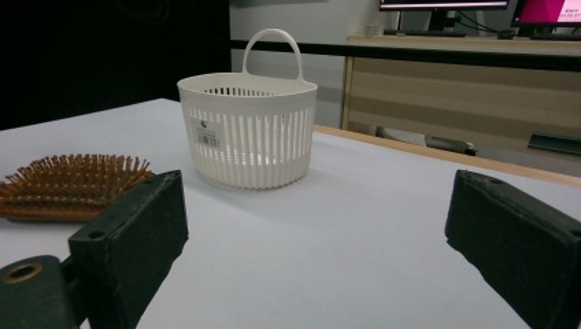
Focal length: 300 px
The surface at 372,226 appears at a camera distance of 0.26 m.
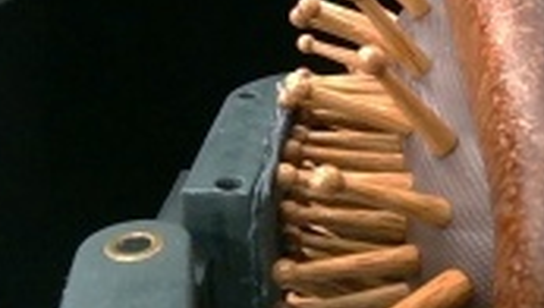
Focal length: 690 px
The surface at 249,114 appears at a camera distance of 0.11 m.
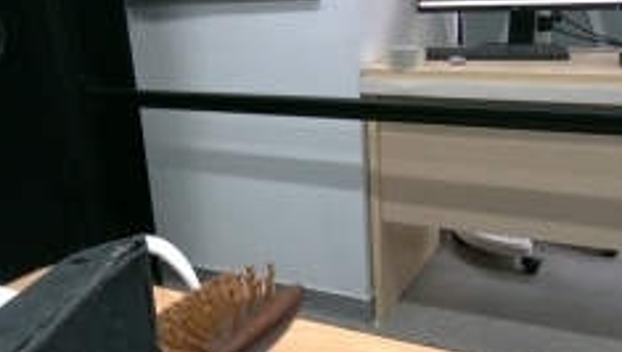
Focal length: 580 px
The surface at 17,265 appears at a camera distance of 1.65 m.
